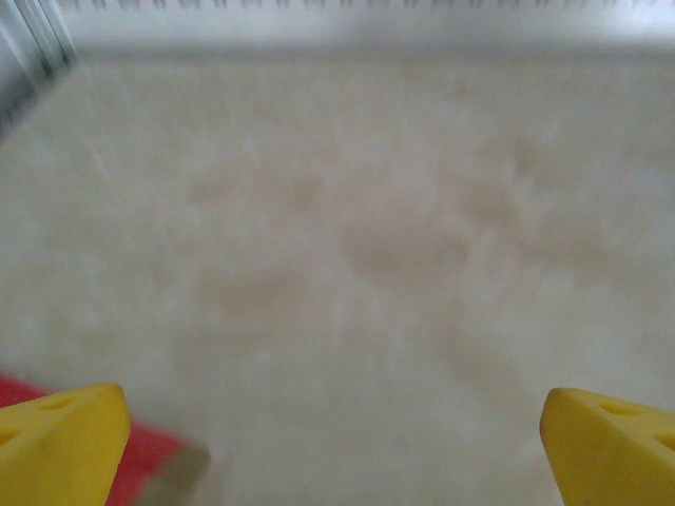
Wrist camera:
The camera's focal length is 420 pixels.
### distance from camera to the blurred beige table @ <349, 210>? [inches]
Approximately 9.9 in.

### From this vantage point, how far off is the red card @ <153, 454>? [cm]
Approximately 15.0 cm.

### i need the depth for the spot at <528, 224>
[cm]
About 23.9 cm.

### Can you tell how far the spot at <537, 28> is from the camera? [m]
It's about 0.392 m away.

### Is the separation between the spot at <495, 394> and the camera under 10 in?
Yep

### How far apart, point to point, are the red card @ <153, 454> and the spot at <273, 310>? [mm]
It comes to 80 mm.

